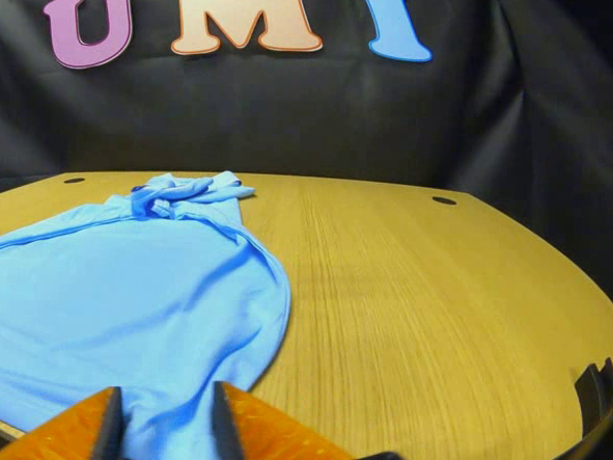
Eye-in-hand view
Operator: how far the spot at pixel (x=341, y=224) from the spot at pixel (x=107, y=12)
Answer in centimetres. Answer in a sentence.
Robot: The direct distance between the spot at pixel (x=341, y=224) and the spot at pixel (x=107, y=12) works out to 82.9 centimetres.
Operator: What's the camera depth reading for the spot at pixel (x=350, y=334)? Answer in centimetres. Answer in a sentence.
Robot: The distance between the lens and the spot at pixel (x=350, y=334) is 20.9 centimetres.
Operator: From the viewpoint of this shot, is the spot at pixel (x=92, y=348) under 37 centimetres away? True or false?
Robot: True
